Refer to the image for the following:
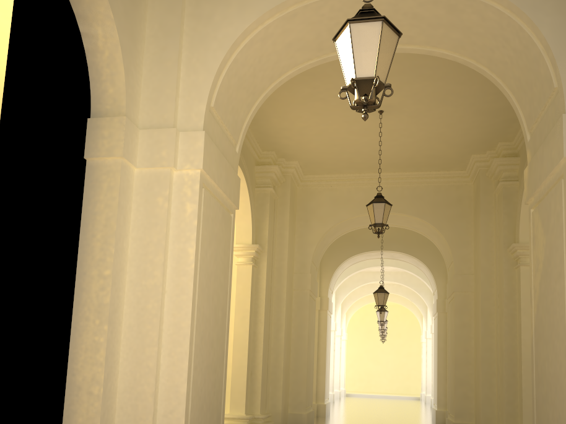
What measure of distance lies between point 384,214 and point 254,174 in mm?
3762

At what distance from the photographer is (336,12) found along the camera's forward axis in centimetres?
668

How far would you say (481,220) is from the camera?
12.6m

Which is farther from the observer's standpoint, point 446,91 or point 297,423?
point 297,423

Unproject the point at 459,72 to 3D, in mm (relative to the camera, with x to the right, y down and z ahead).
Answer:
(2981, -2309, 9674)

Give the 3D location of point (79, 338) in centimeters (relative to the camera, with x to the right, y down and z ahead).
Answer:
(-201, 124, 520)

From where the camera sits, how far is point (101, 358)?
5.10m

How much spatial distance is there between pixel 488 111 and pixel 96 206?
8147 millimetres

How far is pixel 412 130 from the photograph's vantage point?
1183 centimetres

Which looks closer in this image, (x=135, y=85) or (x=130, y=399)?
(x=130, y=399)

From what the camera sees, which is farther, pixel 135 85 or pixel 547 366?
pixel 135 85

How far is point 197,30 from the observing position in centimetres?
641

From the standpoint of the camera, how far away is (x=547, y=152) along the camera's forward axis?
5.76 metres

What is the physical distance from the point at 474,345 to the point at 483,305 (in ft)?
4.30

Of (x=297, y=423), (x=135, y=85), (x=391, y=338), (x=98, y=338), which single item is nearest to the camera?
(x=98, y=338)

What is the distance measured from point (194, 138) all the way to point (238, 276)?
654 cm

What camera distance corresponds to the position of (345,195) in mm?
14457

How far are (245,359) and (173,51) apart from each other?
727 centimetres

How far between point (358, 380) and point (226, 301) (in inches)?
1338

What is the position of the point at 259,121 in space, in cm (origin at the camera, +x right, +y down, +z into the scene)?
(-50, -185, 1170)

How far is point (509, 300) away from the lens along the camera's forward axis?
1127cm

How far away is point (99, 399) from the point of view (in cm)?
498

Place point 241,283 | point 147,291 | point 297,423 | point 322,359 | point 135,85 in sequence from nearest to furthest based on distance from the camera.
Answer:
point 147,291, point 135,85, point 241,283, point 297,423, point 322,359
